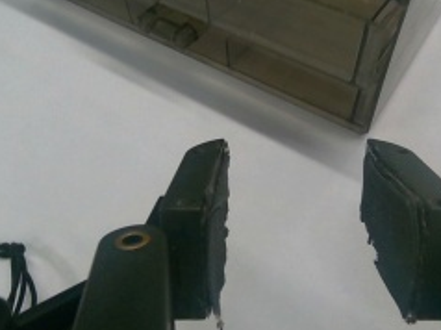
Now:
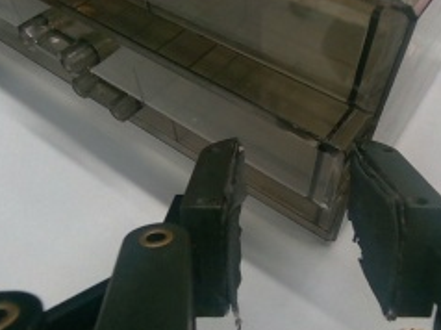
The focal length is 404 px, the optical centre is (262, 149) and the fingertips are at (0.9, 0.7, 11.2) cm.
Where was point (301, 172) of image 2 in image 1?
[348, 52]
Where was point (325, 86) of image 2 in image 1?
out of view
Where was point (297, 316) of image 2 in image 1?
[337, 197]
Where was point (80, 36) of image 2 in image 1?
out of view
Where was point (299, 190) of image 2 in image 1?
[344, 73]
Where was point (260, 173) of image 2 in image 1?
[309, 68]
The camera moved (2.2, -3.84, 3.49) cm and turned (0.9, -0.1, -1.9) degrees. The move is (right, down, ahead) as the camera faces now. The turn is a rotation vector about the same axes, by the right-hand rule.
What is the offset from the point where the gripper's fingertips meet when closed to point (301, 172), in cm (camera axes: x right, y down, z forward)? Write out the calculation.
In image 1: (348, 52)
Lens distortion: small
Corrected for the turn = (348, 52) rotated by (-0.9, 0.1, 1.9) degrees = (351, 62)
Disparity in y = 62 − 172 = -110 px
Pixels from centre = 62 − 149 = -87 px
Depth = (focal length × move down − pixels from centre × move ahead) / disparity = (404 × (-3.84) − (-87) × 3.49) / (-110) = (-1551.36 − (-303.63)) / (-110) = -1247.73 / (-110) = 11.3 cm
Right of the camera = (x − centre x) × depth / focal length = (301 − 262) × 11.3 / 404 = 1.1 cm
Down from the camera = (y − centre y) × depth / focal length = (172 − 149) × 11.3 / 404 = 0.6 cm
From the fingertips = (right, down, depth) − fingertips = (1.1, 0.6, 11.3) − (0.9, 0.7, 11.2) = (0.2, -0.1, 0.1) cm
Between the fingers? yes
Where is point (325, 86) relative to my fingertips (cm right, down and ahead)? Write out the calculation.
In image 1: out of view, so can't triangulate
Depth ≈ 10.7 cm
Right of the camera = (x − centre x) × depth / focal length = (325 − 262) × 10.7 / 404 = 1.7 cm
Down from the camera = (y − centre y) × depth / focal length = (86 − 149) × 10.7 / 404 = -1.7 cm
From the fingertips = (right, down, depth) − fingertips = (1.7, -1.7, 10.7) − (0.9, 0.7, 11.2) = (0.8, -2.4, -0.5) cm
Between the fingers? no
